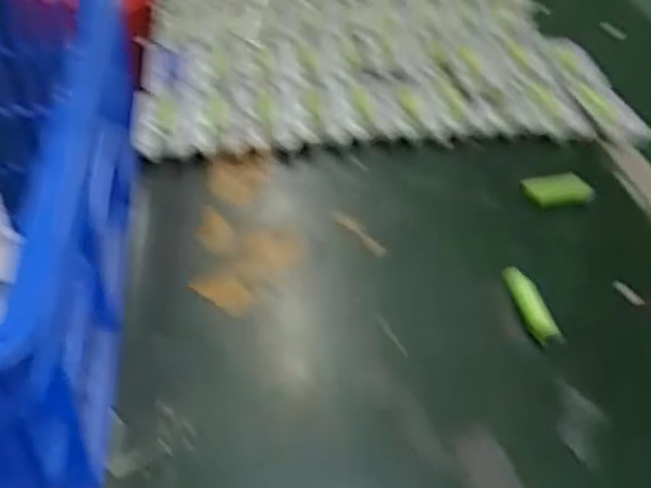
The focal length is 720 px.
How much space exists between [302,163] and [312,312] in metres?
0.188

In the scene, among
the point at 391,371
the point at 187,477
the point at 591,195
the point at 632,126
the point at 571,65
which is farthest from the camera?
the point at 571,65

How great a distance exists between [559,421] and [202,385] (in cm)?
20.7

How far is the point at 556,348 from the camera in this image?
45.6cm

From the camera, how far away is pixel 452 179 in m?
0.593

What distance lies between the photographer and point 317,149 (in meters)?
0.630

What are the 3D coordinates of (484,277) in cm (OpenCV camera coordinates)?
(11.0, 2.3, 50.1)

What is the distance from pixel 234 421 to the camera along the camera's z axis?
15.99 inches

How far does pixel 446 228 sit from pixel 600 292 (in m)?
0.116

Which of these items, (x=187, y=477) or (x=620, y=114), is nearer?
(x=187, y=477)

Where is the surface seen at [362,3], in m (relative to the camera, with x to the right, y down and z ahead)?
(0.042, -0.279, 0.831)

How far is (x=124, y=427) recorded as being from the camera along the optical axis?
1.315 ft

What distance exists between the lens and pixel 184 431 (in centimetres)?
40.0

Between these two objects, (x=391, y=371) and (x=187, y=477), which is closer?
(x=187, y=477)

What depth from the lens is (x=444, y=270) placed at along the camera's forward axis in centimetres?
50.3

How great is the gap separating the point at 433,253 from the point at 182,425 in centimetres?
21.4

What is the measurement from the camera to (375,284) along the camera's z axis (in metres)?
0.502

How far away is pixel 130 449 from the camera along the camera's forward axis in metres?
0.387

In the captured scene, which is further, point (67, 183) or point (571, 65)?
point (571, 65)

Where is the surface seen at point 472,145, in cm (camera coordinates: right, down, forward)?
(13.1, -8.7, 63.9)

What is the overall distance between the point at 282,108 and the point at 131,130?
0.135 meters

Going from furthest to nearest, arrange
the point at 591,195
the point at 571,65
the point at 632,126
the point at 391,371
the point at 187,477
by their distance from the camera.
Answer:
1. the point at 571,65
2. the point at 632,126
3. the point at 591,195
4. the point at 391,371
5. the point at 187,477

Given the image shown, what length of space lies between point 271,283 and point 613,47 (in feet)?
1.582
